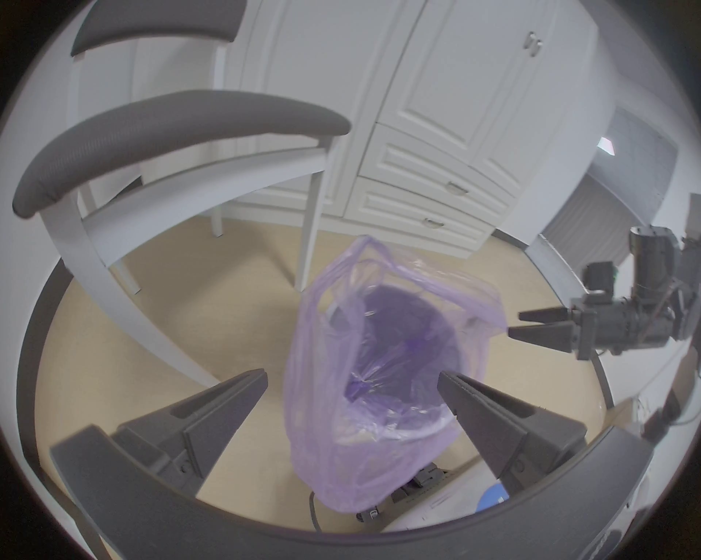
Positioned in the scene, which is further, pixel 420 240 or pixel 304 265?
pixel 420 240

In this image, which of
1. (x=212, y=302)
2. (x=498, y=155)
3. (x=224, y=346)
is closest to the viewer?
(x=224, y=346)

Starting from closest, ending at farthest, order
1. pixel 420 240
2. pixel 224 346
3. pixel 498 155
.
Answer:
1. pixel 224 346
2. pixel 498 155
3. pixel 420 240

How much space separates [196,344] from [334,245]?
0.558 m

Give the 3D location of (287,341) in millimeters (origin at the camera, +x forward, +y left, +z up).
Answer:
(436, 152, -146)

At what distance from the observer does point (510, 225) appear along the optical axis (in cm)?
156.0

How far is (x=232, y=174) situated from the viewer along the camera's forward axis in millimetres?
159

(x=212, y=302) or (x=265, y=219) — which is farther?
(x=265, y=219)

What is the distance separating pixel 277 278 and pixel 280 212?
28.9cm

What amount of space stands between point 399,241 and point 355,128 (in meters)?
0.526

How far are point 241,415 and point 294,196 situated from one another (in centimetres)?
68.0

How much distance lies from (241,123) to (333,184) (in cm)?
53.5

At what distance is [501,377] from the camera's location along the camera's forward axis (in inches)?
21.21

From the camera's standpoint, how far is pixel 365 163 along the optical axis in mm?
562

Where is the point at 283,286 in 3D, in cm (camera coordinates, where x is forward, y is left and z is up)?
(53.6, 19.3, -1.4)

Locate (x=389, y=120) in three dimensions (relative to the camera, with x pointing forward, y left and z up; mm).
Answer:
(458, -118, 484)

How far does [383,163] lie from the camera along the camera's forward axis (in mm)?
568

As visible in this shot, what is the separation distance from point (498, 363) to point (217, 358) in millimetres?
909

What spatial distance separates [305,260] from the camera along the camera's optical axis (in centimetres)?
45.4

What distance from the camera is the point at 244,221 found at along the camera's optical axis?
2.187 ft

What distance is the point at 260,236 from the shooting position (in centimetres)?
64.2

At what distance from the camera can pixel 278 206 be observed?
2.145 ft

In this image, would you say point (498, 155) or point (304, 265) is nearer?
point (304, 265)
